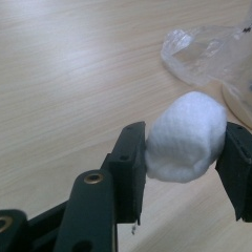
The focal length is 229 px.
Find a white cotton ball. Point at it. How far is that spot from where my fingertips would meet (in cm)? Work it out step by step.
Where the fingertips would meet: pixel (179, 141), depth: about 11.4 cm
White cotton ball: pixel (187, 138), depth: about 8.7 cm
Forward = object depth - fingertip depth = 8.7 - 11.4 = -2.7 cm
Right of the fingertips: about 0.1 cm
Down from the fingertips: about -0.3 cm
Straight-line distance = sqrt(forward^2 + right^2 + down^2) = sqrt((-2.7)^2 + 0.1^2 + (-0.3)^2) = 2.7 cm
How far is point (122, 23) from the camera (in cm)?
34.9
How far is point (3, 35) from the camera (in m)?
0.29
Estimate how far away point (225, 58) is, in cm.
22.0
